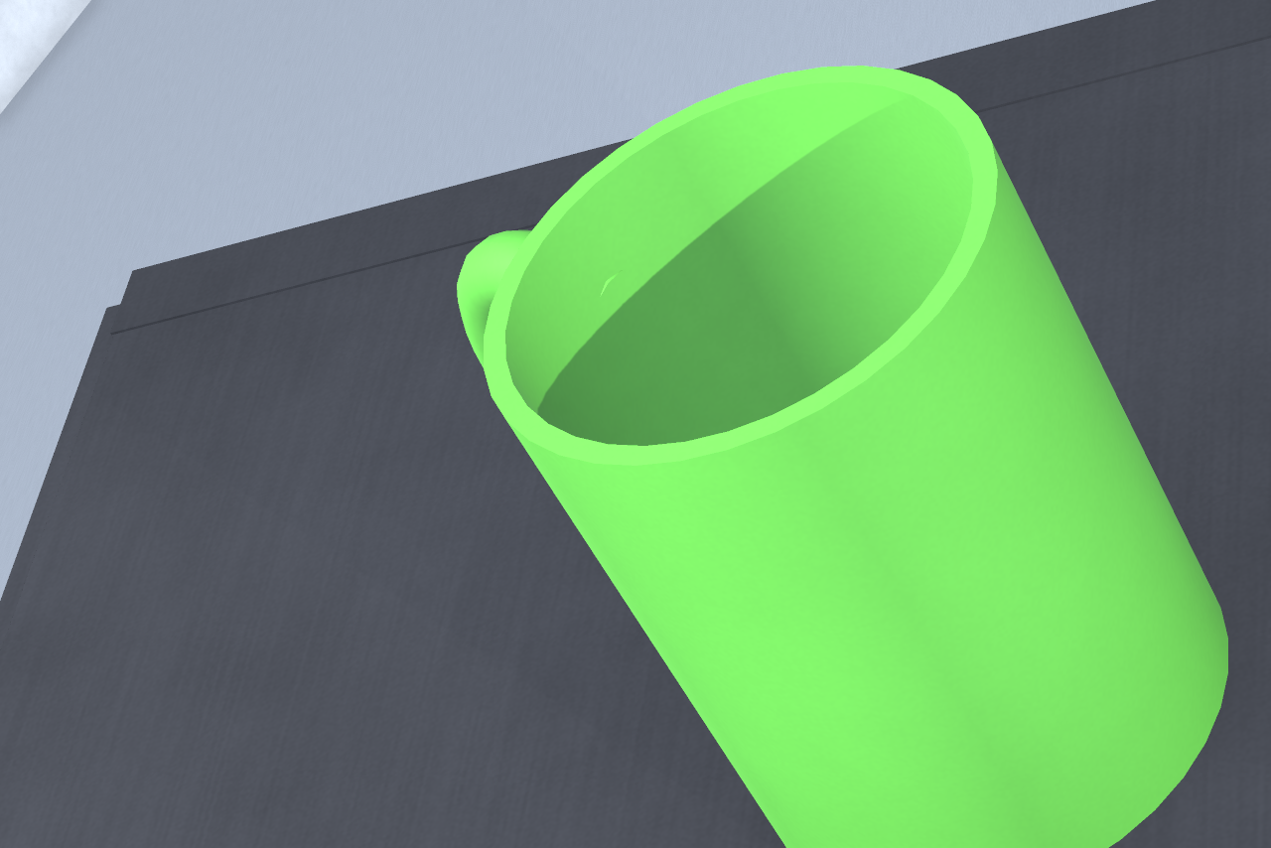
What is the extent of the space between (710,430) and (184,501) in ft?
0.47

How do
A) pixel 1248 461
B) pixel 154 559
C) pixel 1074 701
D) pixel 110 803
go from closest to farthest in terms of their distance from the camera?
pixel 1074 701 < pixel 1248 461 < pixel 110 803 < pixel 154 559

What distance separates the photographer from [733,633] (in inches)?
15.86

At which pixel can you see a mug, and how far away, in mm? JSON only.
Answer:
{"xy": [884, 519], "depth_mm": 388}

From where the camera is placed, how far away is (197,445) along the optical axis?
1.890 feet

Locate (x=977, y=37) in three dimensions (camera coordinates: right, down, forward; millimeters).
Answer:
(315, -356, 3143)

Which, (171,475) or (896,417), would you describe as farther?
(171,475)

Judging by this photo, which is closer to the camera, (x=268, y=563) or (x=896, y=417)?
(x=896, y=417)

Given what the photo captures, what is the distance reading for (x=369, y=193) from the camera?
340.4cm

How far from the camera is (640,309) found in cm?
43.7

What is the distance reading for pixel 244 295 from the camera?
0.60m

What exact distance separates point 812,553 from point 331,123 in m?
3.17

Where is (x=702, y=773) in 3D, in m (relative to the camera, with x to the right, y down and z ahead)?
(0.009, 0.048, 0.469)

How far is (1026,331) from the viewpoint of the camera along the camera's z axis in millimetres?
394

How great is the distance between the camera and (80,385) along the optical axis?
604mm

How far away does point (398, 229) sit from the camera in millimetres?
594

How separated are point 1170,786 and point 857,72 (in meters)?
0.10

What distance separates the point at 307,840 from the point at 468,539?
0.189 ft
